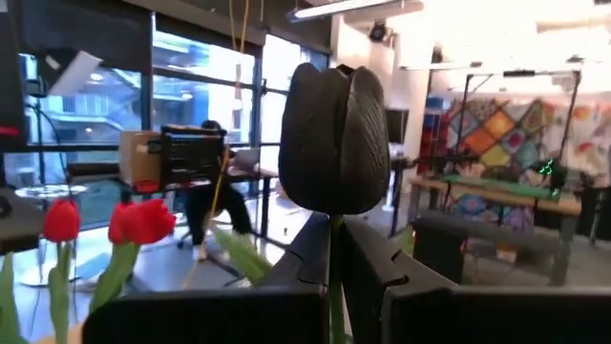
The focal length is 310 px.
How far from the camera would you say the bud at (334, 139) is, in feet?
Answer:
0.3 feet
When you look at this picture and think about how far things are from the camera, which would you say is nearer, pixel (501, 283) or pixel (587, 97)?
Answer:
pixel (501, 283)
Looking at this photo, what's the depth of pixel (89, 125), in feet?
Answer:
10.2 feet
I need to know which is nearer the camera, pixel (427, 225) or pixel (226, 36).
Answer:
pixel (427, 225)
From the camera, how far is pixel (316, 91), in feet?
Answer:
0.3 feet
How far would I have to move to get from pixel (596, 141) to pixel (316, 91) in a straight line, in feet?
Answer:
17.2 feet
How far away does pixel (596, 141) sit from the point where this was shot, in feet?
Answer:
12.8 feet
